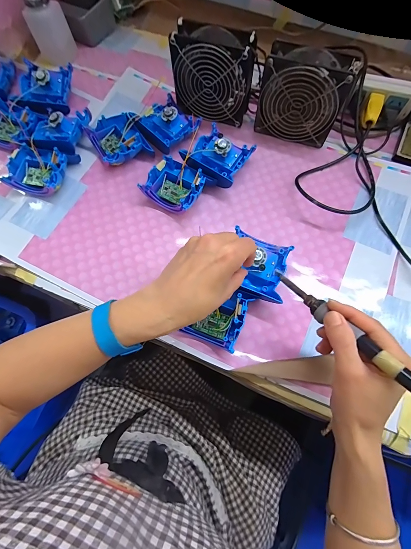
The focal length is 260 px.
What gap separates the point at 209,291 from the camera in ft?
0.79

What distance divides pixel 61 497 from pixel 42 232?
0.33 meters

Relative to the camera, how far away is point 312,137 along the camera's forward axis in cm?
42.9

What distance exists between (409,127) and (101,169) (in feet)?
1.68

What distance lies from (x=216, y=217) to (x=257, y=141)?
16.5 centimetres

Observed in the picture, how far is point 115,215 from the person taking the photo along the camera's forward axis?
1.346ft

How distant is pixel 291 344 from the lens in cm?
33.9

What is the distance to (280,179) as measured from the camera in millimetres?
426

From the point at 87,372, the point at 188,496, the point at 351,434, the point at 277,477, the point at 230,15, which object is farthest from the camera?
the point at 230,15

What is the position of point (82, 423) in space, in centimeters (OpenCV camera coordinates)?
(-19.9, 24.0, 42.7)

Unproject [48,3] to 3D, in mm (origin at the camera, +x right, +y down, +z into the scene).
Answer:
(-268, -461, 452)

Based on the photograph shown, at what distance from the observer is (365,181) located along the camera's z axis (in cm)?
41.3

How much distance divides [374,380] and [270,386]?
13.4 cm

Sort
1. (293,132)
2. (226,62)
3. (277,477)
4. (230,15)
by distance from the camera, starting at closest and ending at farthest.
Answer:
(226,62)
(293,132)
(277,477)
(230,15)

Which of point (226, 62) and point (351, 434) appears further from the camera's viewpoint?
point (226, 62)

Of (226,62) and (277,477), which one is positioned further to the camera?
(277,477)

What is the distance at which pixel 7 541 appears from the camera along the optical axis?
152 millimetres

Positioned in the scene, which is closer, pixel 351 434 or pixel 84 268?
pixel 351 434

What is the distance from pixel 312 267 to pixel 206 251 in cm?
20.2

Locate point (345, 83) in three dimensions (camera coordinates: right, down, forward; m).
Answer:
(0.183, -0.249, 0.345)

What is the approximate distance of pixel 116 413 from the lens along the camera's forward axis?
446 millimetres

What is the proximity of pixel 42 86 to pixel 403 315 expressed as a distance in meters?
0.66

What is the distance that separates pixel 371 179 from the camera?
0.41 metres
